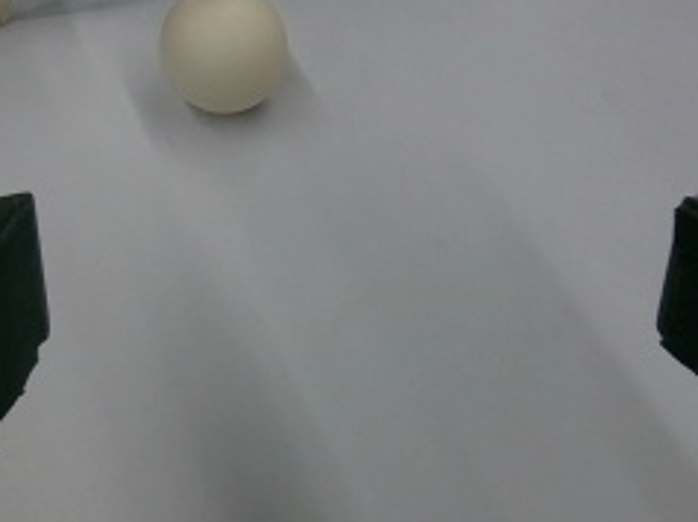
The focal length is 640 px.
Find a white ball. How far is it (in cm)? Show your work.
Location: (224, 30)
Edge pixels: (177, 1), (268, 92)
Span in pixels = sqrt((268 - 177)^2 + (92 - 1)^2) = 129 px
Physical span ≈ 3.8 cm
Distance from the camera = focal length * physical span / span in pixels = 640 * 3.8 / 129 = 18.9 cm
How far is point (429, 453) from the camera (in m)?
0.163
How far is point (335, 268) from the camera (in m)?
0.187
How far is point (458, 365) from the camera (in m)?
0.176
